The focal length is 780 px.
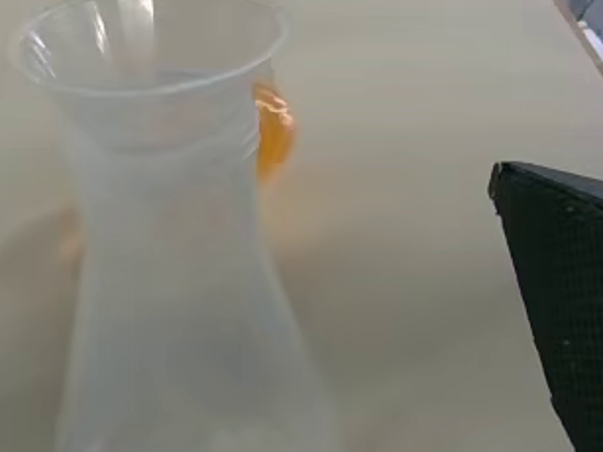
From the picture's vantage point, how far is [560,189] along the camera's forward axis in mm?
93

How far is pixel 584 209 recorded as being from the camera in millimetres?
87

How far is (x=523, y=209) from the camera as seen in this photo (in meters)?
0.101

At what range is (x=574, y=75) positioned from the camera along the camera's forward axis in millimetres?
472
